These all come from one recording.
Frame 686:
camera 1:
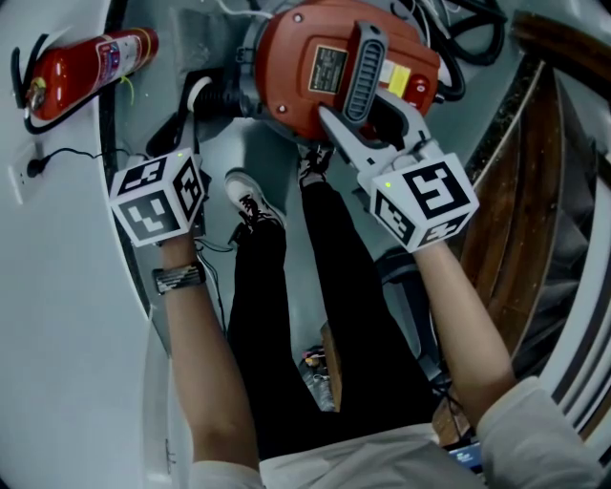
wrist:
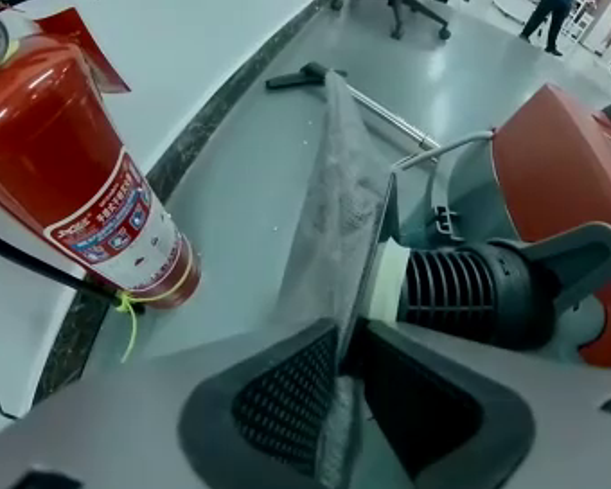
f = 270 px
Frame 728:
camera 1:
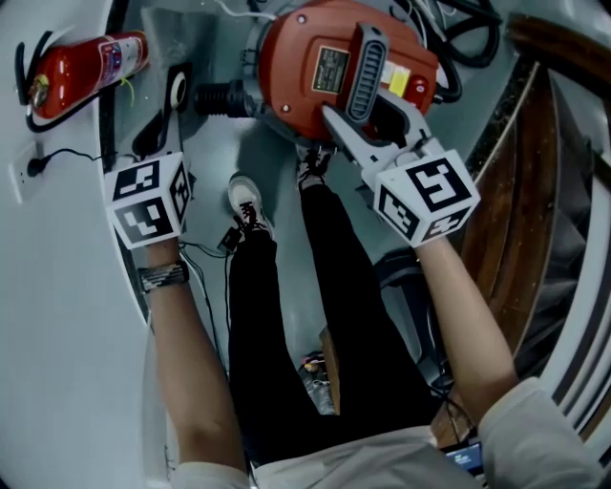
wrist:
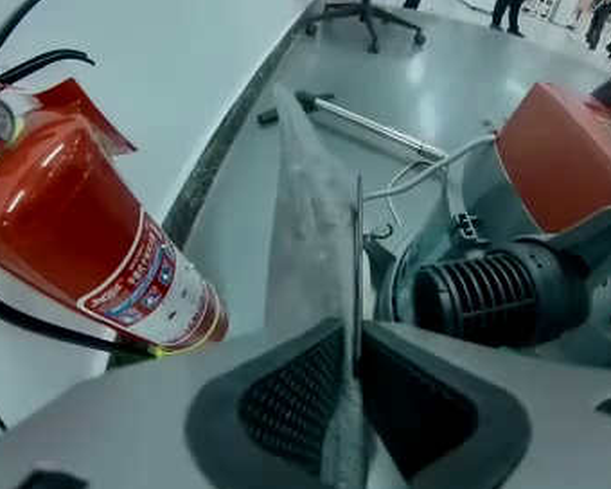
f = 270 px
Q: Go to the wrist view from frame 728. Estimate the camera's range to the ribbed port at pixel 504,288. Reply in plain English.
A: 108 millimeters from the camera.
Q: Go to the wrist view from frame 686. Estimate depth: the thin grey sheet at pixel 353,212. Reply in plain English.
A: It's 116 millimeters away.
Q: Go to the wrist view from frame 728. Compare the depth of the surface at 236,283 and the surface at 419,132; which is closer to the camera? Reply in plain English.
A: The surface at 236,283 is nearer.
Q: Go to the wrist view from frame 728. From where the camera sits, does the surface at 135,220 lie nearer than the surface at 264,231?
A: yes
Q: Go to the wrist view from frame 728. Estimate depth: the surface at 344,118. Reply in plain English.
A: Looks like 681 millimeters.
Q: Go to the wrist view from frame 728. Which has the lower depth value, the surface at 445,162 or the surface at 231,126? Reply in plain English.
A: The surface at 445,162 is nearer.
